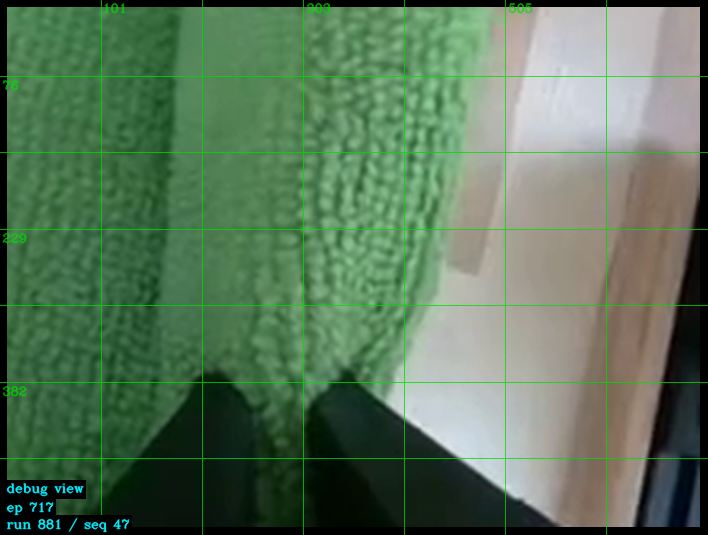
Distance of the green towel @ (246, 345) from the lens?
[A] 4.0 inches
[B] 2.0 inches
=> [A] 4.0 inches
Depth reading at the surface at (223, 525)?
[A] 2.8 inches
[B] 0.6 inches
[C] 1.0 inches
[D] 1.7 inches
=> [A] 2.8 inches
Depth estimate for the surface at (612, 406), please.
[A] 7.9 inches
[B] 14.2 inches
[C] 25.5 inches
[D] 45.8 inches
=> [A] 7.9 inches
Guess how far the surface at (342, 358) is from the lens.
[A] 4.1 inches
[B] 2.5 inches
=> [A] 4.1 inches
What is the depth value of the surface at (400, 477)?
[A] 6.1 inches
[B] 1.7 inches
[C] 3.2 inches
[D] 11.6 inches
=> [C] 3.2 inches
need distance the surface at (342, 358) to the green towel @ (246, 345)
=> 0.4 inches
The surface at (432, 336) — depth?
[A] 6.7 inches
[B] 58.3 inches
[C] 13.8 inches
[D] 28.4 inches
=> [A] 6.7 inches
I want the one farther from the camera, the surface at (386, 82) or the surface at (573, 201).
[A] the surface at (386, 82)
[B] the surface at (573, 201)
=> [B] the surface at (573, 201)
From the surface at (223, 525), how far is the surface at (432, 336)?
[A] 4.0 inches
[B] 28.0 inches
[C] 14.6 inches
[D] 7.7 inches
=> [A] 4.0 inches
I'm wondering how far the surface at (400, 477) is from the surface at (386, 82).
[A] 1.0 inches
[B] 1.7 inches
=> [B] 1.7 inches
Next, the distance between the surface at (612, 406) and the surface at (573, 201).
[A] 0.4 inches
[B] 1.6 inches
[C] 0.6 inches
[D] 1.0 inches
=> [B] 1.6 inches
